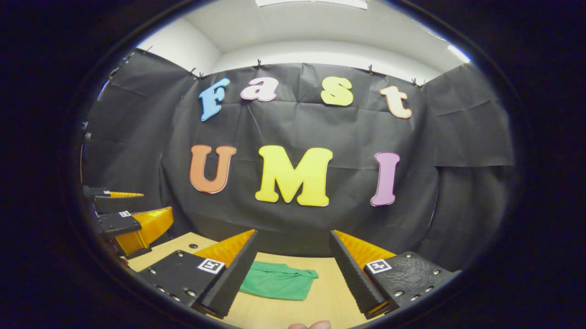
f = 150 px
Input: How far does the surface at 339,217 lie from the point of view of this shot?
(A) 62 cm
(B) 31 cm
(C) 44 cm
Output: A
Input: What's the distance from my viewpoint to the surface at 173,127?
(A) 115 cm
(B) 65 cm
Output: B
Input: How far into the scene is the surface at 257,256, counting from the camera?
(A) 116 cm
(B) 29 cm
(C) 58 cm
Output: C
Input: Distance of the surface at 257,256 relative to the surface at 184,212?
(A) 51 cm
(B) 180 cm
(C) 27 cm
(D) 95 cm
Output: A
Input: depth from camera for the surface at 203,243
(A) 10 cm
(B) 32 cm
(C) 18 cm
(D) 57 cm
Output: D
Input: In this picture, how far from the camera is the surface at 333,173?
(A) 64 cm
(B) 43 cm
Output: A
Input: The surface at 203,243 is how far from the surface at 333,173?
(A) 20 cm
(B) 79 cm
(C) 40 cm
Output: B
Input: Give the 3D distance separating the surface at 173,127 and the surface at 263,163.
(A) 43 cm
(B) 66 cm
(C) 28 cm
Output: B
